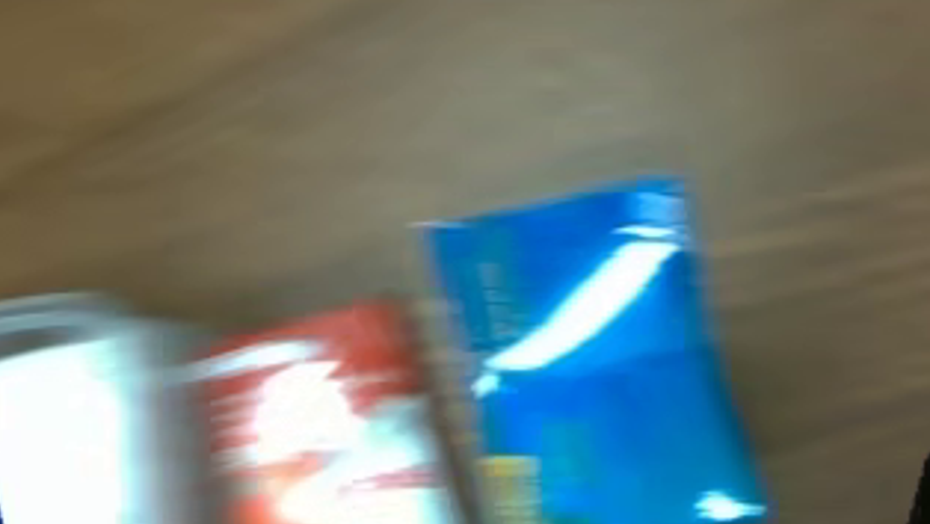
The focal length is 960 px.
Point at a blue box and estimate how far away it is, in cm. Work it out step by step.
Position in the image: (614, 451)
Edge pixels: (473, 398), (713, 346)
Span in pixels = sqrt((713 - 473)**2 + (398 - 346)**2) = 246 px
True span ~ 7.8 cm
Depth = focal length * true span / span in pixels = 960 * 7.8 / 246 = 30.4 cm
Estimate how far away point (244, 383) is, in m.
0.323
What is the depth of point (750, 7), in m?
0.343
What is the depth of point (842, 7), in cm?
33.8
